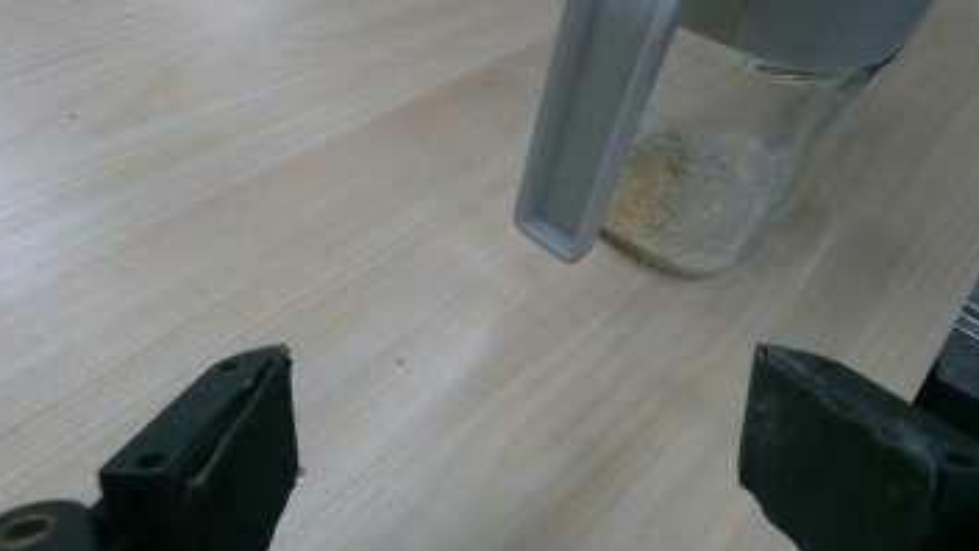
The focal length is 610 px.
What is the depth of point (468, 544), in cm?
13.0
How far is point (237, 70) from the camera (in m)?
0.230
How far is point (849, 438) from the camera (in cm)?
7.1
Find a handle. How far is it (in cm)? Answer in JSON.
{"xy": [616, 32], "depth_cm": 11.7}
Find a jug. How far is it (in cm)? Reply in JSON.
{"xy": [755, 68], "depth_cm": 13.2}
